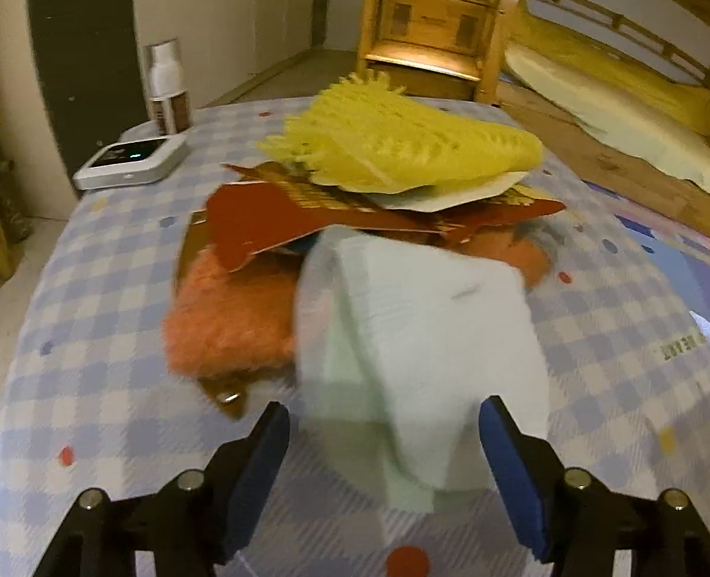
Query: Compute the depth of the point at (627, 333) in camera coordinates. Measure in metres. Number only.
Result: 0.164
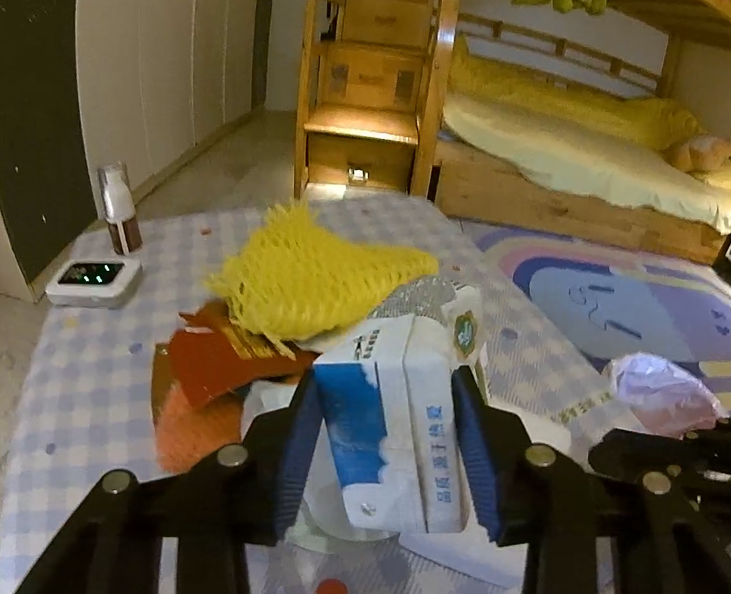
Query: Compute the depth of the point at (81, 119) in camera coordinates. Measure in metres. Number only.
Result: 0.894
